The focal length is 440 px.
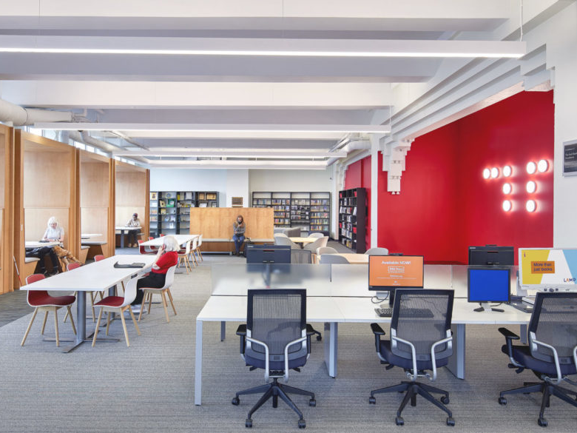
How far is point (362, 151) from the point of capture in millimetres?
14176

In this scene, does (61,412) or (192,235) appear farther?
(192,235)

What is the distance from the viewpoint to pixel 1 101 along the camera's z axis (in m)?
7.57

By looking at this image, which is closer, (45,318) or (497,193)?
(45,318)

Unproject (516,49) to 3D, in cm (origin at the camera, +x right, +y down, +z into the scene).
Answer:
(209, -153, 401)

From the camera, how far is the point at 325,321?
3.84 metres

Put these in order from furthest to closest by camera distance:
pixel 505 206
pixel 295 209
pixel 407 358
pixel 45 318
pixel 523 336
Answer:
pixel 295 209 → pixel 505 206 → pixel 45 318 → pixel 523 336 → pixel 407 358

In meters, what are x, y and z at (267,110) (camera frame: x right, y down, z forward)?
(-0.49, -2.45, 10.24)

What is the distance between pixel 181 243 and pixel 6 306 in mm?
4586

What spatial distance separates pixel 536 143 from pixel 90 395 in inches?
305

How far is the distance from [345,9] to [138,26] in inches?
90.7

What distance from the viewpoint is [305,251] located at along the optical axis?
6.70m

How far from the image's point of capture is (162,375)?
4.32 metres

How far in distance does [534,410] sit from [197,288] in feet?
21.2

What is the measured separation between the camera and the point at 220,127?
24.3ft

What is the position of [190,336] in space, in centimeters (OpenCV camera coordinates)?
(-124, 152, 563)

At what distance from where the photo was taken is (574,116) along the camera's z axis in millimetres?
4365

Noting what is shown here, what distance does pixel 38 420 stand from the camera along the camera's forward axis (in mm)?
3406

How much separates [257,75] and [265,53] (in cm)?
234

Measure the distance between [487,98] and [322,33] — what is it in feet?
8.08

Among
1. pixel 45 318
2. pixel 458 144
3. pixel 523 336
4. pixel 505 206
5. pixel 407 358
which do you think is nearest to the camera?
pixel 407 358

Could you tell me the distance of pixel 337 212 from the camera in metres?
19.6
